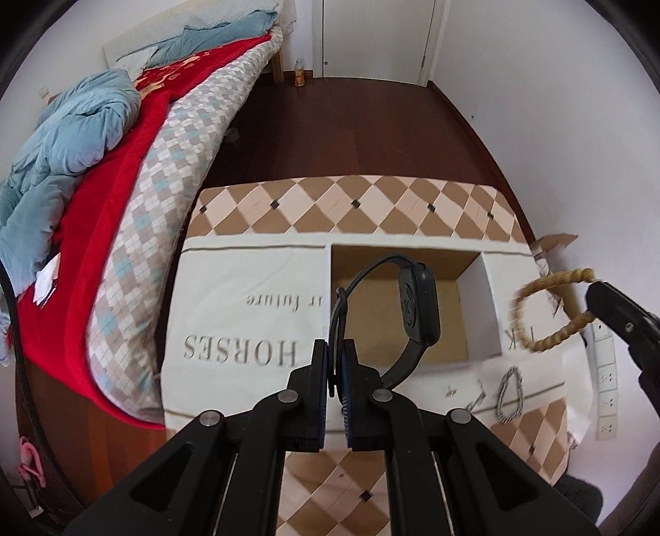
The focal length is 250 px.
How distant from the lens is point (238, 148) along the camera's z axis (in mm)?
1103

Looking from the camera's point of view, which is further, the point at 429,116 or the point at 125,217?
the point at 429,116

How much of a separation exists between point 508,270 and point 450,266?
0.455ft

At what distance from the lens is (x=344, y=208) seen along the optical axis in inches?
14.13

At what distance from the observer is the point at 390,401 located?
0.232 ft

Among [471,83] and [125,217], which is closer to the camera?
[125,217]

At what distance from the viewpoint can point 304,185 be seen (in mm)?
376

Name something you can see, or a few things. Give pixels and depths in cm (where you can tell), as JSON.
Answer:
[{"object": "black smartwatch", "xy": [419, 305], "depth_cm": 10.6}, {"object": "silver chain", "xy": [510, 394]}, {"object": "open cardboard box", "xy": [483, 297], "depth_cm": 24.6}, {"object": "bracelet", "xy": [549, 309]}, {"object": "white printed cloth", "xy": [231, 313], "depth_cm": 28.9}, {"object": "checkered table", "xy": [330, 202], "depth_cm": 36.2}]

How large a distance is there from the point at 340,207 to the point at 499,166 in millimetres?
1169

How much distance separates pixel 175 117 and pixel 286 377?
0.654m

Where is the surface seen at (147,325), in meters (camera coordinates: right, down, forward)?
(-0.285, 0.070, 0.312)

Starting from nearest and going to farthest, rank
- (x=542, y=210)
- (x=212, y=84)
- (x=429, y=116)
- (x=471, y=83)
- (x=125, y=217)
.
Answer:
(x=125, y=217)
(x=212, y=84)
(x=542, y=210)
(x=471, y=83)
(x=429, y=116)

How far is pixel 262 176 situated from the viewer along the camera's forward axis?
1008mm

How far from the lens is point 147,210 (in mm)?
347

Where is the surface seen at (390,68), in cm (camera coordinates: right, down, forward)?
(46.1, -167.5, 144.9)

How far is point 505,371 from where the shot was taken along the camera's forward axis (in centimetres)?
26.0

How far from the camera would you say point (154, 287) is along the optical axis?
333mm

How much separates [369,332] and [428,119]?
1.590 m
